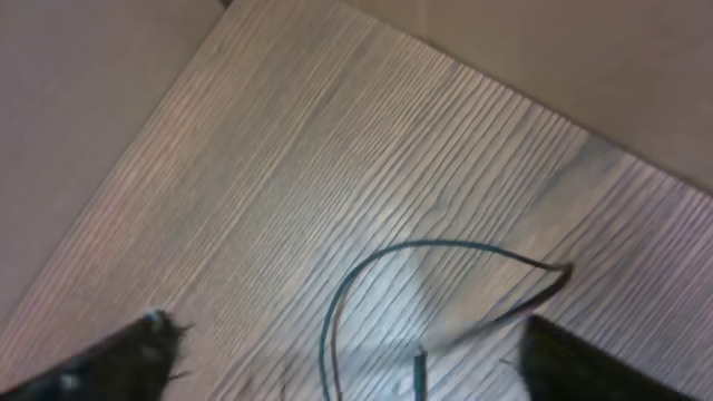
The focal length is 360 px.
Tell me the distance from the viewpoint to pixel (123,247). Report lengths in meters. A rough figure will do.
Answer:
Roughly 0.38 meters.
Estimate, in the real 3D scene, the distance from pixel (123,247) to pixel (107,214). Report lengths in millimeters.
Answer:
Roughly 45 millimeters.
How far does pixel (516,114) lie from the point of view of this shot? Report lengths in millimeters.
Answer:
Roughly 292 millimeters.
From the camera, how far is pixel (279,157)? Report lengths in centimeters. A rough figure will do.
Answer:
Roughly 35 centimeters.
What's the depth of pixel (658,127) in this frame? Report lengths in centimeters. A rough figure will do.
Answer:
Roughly 23 centimeters.
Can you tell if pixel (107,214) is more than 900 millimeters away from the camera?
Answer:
No.
